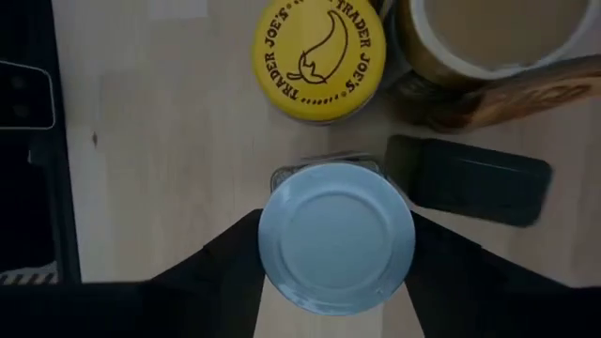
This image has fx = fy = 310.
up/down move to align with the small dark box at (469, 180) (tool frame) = 0.4 cm up
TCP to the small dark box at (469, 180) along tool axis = 2.8 cm
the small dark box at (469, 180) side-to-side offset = 6.3 cm to the right
